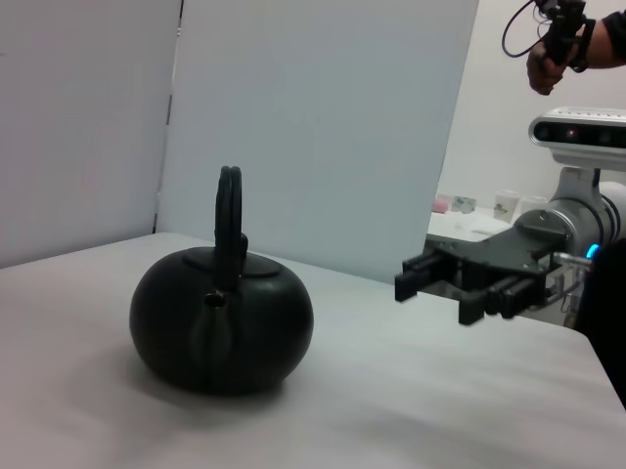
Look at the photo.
Operator: Tell me how far into the scene the handle at (230, 218) sits, measured from the camera.
Robot: 15.4 inches or so.
Operator: In the actual world, the teapot at (223, 323) is how far from the handle at (230, 218)?
Robot: Approximately 2.8 inches.
Operator: How far from the spot at pixel (489, 188) is the spot at pixel (460, 173)?
Robot: Around 4.8 inches.
Operator: Please tell me the depth of the teapot at (223, 323) as seen from the camera.
Robot: It's roughly 14.3 inches from the lens.
Operator: Which of these is closer to the viewer: the spot at pixel (518, 347) or the spot at pixel (404, 232)?
Robot: The spot at pixel (518, 347), I think.
Operator: What depth does the camera see the spot at pixel (375, 75) at?
Robot: Estimated at 31.0 inches.
Operator: If I'm looking through this camera, how far away is the spot at pixel (259, 299)?
Robot: Its depth is about 15.6 inches.
